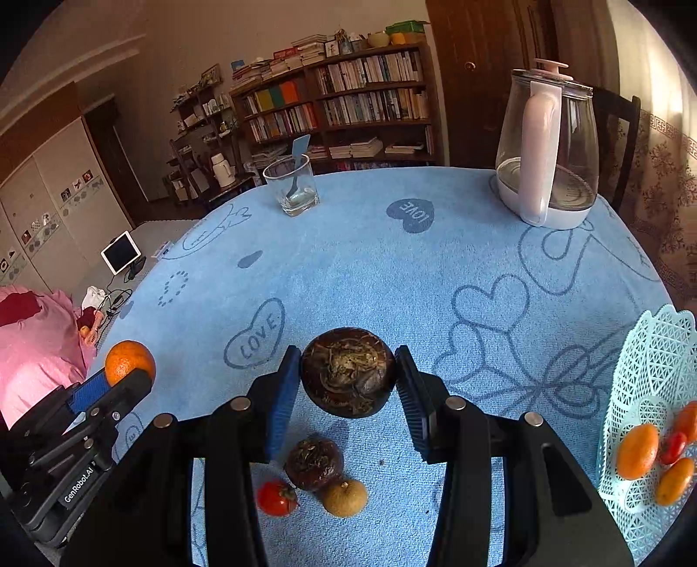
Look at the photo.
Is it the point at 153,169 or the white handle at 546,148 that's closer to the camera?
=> white handle at 546,148
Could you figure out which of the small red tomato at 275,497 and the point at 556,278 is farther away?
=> point at 556,278
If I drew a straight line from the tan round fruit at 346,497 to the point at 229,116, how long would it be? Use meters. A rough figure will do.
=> 2.98
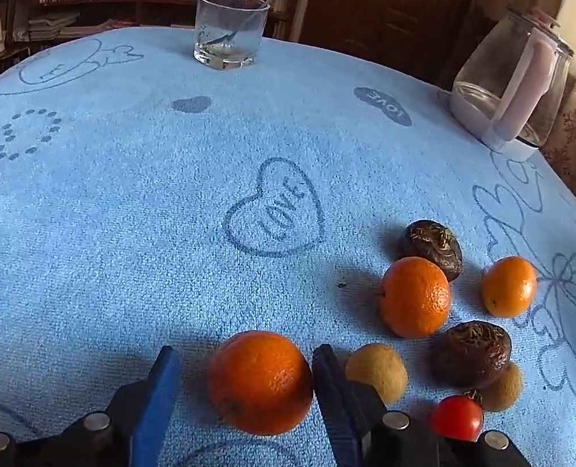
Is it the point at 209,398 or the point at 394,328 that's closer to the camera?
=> point at 209,398
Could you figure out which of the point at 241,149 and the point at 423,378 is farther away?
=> point at 241,149
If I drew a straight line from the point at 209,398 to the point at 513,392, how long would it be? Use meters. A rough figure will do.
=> 0.15
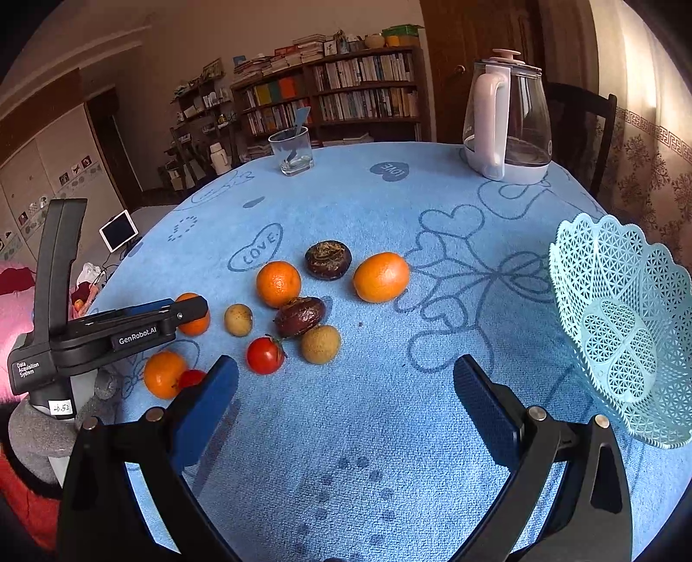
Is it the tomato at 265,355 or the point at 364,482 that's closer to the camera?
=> point at 364,482
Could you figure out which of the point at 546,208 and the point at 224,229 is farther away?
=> point at 224,229
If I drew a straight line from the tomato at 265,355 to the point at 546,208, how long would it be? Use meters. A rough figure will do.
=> 0.35
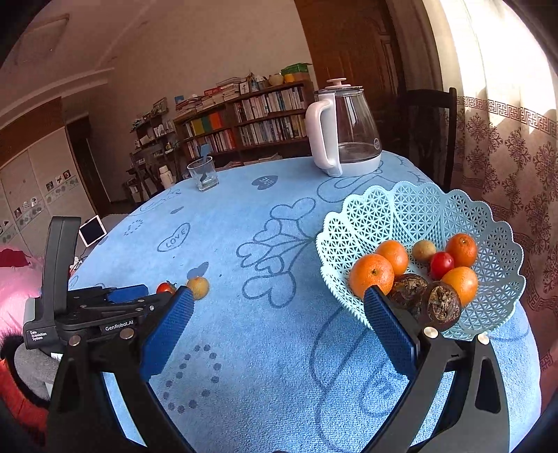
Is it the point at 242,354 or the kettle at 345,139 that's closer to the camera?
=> point at 242,354
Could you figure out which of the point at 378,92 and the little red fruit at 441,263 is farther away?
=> point at 378,92
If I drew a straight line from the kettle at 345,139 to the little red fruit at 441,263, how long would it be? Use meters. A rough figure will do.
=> 0.31
